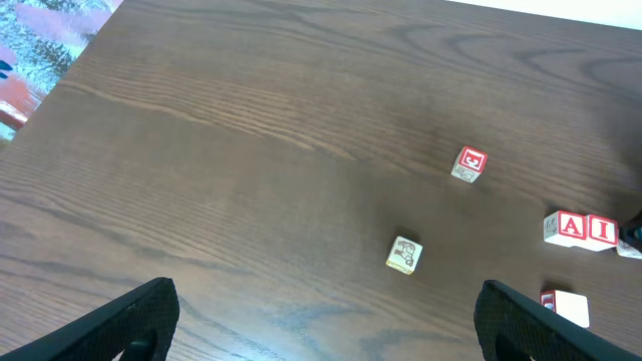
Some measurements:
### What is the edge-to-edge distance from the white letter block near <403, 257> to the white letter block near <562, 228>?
154mm

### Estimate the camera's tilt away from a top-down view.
24 deg

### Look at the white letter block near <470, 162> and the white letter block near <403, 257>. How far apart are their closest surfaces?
116mm

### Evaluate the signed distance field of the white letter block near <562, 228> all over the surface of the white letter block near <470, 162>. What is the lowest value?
91mm

